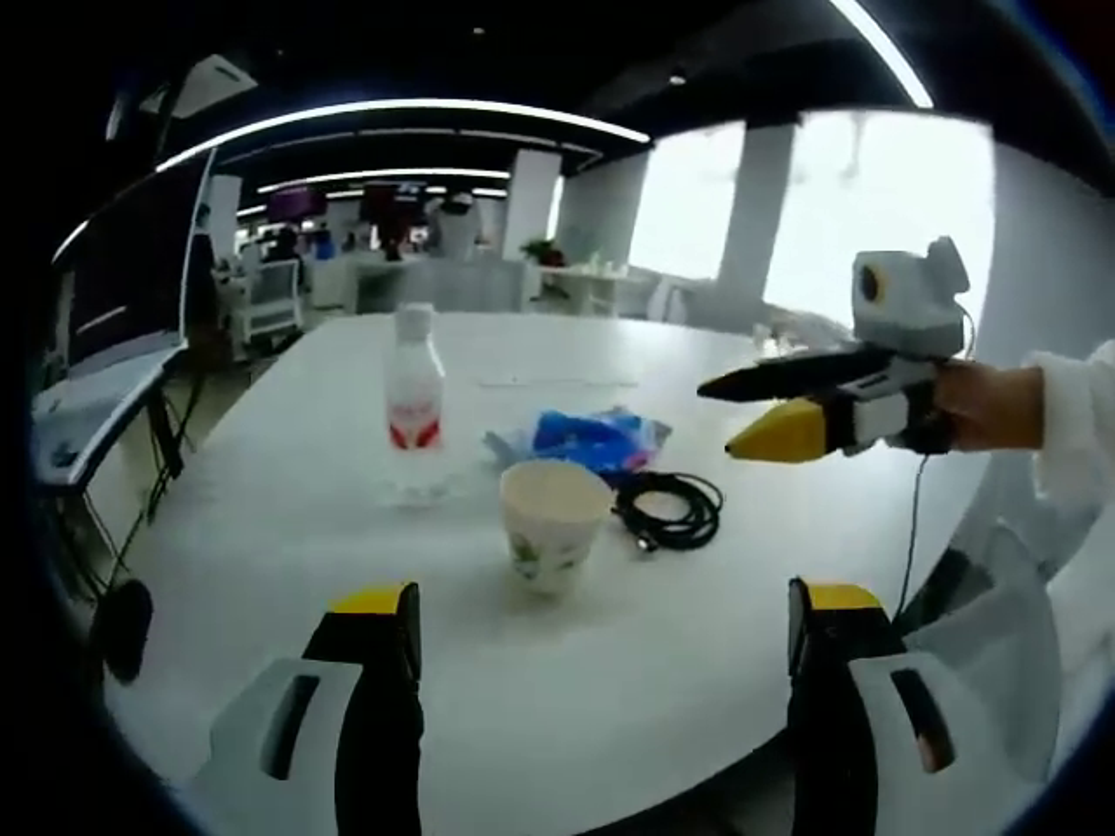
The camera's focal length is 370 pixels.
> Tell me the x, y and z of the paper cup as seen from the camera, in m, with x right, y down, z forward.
(-0.022, 0.055, 0.213)
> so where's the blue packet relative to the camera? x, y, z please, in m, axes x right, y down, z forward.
(-0.008, 0.009, 0.413)
